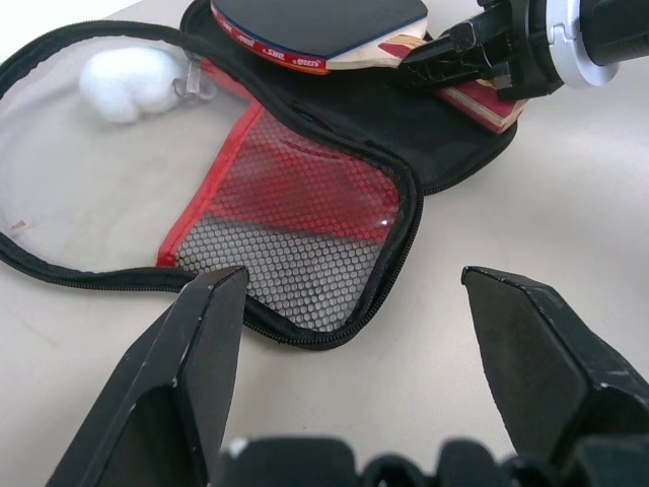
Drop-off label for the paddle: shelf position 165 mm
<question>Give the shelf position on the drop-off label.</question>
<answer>The shelf position is 165 mm.</answer>
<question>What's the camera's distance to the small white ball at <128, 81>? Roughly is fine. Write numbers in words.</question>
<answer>Twenty-six centimetres</answer>
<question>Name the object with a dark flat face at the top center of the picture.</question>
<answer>A table tennis paddle</answer>
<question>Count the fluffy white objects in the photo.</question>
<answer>There is one fluffy white object.</answer>
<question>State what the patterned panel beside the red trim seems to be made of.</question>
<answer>Mesh fabric</answer>
